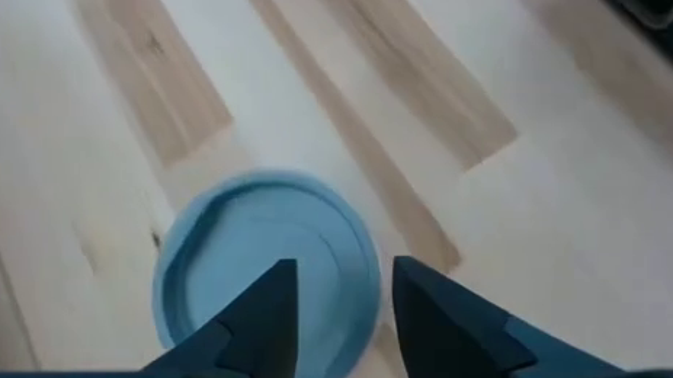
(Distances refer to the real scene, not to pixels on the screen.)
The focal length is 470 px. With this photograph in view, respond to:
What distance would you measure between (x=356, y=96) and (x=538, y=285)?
97mm

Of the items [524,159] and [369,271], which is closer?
[369,271]

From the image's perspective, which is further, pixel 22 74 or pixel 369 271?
pixel 22 74

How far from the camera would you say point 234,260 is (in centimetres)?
13.9

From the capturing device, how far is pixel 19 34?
0.235m

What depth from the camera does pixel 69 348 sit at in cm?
19.3

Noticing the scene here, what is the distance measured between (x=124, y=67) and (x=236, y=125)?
0.068 m

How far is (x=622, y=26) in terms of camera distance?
0.179m

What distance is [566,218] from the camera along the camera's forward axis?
0.169 metres

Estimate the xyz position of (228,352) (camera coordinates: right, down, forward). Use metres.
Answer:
(-0.014, 0.022, 0.062)

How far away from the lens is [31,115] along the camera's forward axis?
0.729 ft

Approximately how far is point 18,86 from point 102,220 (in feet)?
0.300

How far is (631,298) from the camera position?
160 mm

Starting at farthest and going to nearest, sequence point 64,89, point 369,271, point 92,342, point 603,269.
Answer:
point 64,89
point 92,342
point 603,269
point 369,271

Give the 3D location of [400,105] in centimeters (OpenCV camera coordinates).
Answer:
(2.5, -3.3, 18.9)

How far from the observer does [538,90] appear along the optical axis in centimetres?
18.0

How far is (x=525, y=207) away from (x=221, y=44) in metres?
0.144
